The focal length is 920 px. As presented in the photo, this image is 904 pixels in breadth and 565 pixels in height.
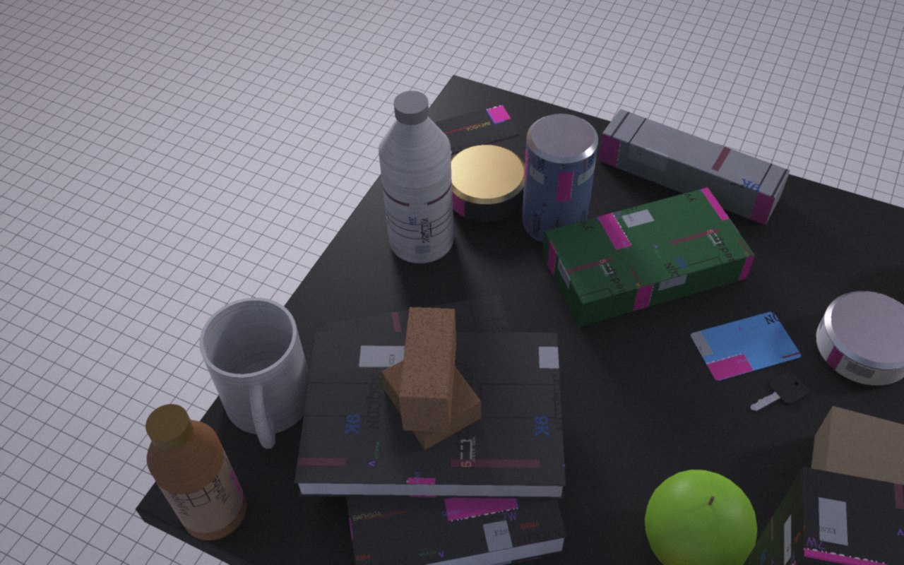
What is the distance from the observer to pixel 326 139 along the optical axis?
2.104 m

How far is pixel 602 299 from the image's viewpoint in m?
0.839

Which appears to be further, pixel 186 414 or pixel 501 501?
pixel 501 501

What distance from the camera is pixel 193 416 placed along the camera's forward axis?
5.463ft

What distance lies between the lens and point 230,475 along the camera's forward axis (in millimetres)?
710

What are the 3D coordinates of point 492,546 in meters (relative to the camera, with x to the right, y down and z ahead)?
(0.031, 0.201, 0.700)

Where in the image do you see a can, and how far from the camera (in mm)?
(487, 183), 932 mm

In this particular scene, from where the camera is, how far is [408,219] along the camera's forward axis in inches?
34.05

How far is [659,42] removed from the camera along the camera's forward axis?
7.518 feet

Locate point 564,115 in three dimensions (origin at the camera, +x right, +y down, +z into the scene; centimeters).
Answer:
(10.6, -15.7, 86.4)

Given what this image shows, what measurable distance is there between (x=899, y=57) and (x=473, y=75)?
3.401 feet

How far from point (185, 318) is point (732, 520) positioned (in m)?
1.350

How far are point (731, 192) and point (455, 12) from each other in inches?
63.18

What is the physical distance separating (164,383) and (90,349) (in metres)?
0.175

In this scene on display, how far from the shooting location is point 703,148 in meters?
0.947

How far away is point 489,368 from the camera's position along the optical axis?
770 millimetres

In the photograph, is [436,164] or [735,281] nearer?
[436,164]

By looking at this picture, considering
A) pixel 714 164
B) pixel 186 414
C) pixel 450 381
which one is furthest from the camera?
pixel 714 164

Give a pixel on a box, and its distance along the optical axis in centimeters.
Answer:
(645, 256), 86.6 centimeters
